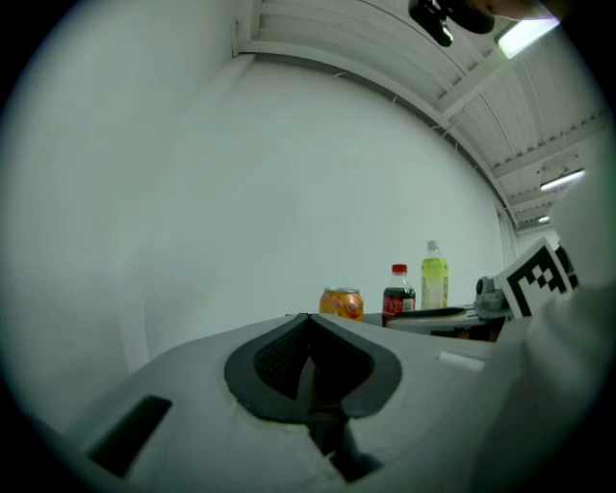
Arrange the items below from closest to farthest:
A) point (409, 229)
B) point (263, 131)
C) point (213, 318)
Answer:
1. point (213, 318)
2. point (263, 131)
3. point (409, 229)

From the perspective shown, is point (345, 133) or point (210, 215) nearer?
point (210, 215)

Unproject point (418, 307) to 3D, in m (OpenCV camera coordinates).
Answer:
(0.569, 0.331, 0.611)

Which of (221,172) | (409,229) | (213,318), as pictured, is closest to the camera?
(213,318)

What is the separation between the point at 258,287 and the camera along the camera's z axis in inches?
17.86

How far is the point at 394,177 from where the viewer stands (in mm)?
693

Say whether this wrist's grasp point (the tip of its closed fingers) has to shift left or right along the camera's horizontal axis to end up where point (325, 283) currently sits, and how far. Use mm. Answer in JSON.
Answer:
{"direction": "right", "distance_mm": 56}

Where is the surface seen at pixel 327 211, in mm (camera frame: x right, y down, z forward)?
(77, -128, 559)

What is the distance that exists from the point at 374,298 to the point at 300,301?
313 millimetres

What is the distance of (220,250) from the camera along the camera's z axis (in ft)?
1.448

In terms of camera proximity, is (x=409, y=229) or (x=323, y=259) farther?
(x=409, y=229)

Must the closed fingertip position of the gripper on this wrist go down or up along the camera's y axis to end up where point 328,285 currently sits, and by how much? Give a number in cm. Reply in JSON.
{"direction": "down", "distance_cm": 9.8}

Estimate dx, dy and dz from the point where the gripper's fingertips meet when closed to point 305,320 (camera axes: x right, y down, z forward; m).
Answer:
(-0.010, 0.004, -0.009)

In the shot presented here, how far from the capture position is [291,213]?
1.710ft

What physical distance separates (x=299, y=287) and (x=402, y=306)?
1.115 feet

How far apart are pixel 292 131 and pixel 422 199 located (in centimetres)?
82.6

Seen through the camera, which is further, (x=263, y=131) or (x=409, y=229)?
(x=409, y=229)

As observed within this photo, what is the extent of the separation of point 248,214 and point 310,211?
0.225 m

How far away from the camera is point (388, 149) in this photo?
2.392ft

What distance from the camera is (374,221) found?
60.8 centimetres

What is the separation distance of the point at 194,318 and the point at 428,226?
3.910 feet

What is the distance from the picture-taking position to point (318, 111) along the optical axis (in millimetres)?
649

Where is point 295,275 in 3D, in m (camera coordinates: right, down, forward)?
(-0.042, 0.110, 0.490)

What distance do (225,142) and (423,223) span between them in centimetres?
107.5

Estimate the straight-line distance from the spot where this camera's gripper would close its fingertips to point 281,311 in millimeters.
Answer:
401

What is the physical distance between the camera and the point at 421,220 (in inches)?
27.56

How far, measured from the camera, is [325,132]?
0.630m
